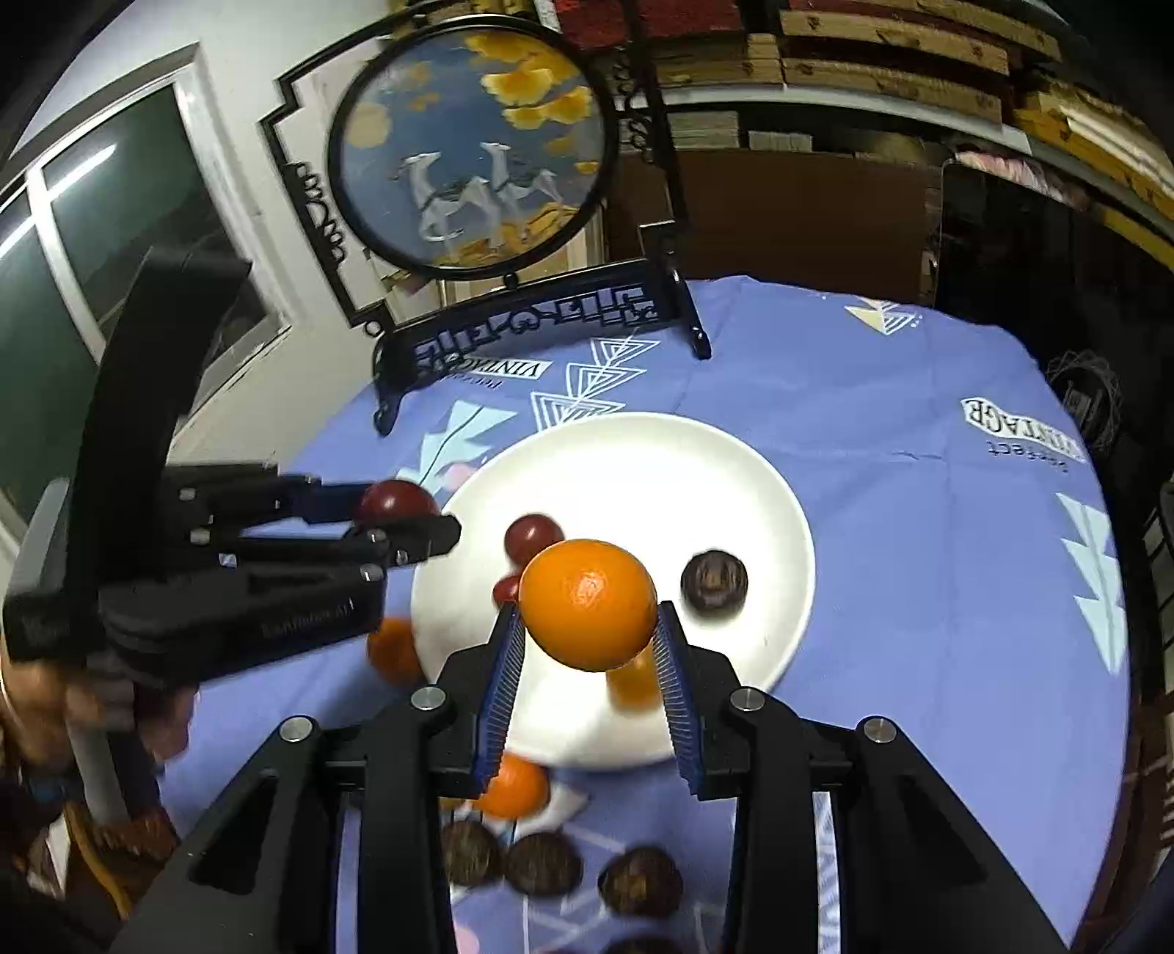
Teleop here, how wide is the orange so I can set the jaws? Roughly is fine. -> 35 millimeters
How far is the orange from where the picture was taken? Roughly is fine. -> 103 millimeters
